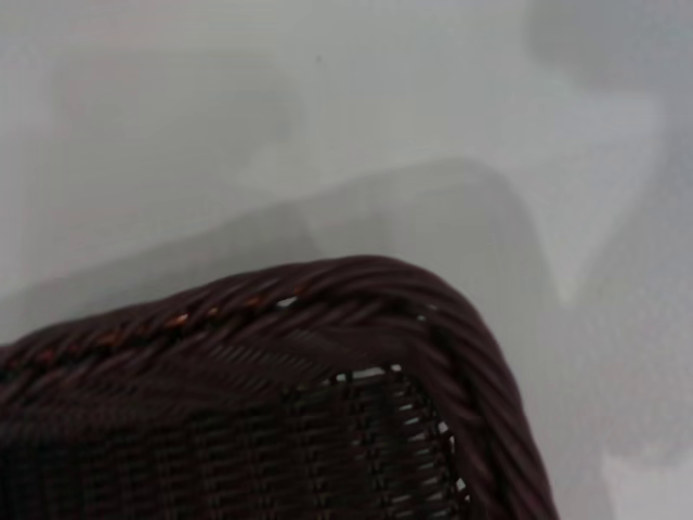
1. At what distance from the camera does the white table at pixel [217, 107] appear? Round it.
33 centimetres
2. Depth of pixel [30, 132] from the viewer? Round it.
34 centimetres
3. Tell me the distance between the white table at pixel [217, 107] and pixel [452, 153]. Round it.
12 centimetres
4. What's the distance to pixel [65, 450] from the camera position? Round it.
29 centimetres
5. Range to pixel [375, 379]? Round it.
28 centimetres
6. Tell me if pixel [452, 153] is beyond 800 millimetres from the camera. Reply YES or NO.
NO
